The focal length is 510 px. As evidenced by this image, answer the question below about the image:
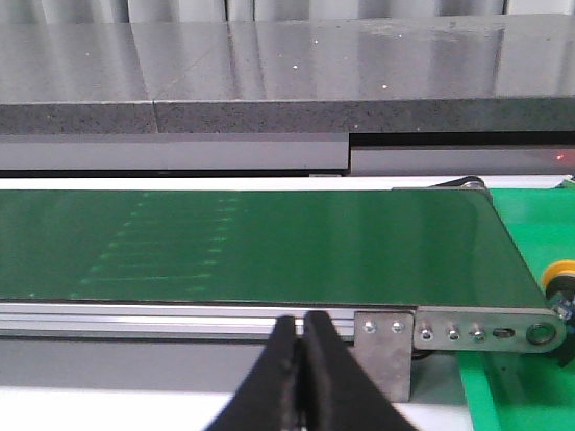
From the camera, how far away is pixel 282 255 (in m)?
0.341

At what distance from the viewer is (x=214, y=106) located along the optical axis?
0.575 meters

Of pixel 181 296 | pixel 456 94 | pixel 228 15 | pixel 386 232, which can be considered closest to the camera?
pixel 181 296

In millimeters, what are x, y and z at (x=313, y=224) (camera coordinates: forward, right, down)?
(377, 19, 7)

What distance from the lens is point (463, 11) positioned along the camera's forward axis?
1086 mm

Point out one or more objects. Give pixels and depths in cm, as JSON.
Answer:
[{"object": "long green conveyor belt", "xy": [249, 241], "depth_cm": 36.1}, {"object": "green tray", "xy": [551, 423], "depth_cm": 29.5}]

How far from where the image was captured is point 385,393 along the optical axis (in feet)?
1.036

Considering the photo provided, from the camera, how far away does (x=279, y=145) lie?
23.81 inches

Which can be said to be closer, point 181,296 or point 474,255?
point 181,296

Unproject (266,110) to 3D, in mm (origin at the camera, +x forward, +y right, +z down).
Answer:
(573, -24, -117)

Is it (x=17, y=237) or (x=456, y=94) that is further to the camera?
(x=456, y=94)

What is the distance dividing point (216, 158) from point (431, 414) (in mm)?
404

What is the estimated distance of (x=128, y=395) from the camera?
335mm

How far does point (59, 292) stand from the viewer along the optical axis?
317 millimetres

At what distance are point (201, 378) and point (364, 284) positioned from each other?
0.128 metres

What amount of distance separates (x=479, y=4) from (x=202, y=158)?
2.547 ft

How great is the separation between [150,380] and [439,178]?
39.9 cm

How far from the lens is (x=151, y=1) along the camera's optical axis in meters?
1.099
